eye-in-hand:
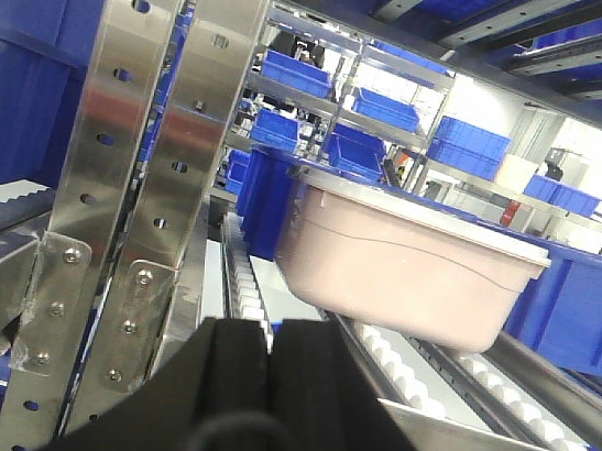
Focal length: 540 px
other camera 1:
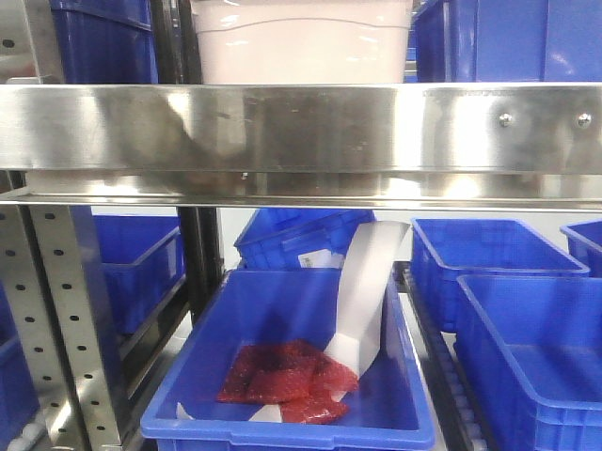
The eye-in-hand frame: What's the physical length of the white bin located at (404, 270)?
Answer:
The maximum extent of the white bin located at (404, 270) is roughly 30.3 cm.
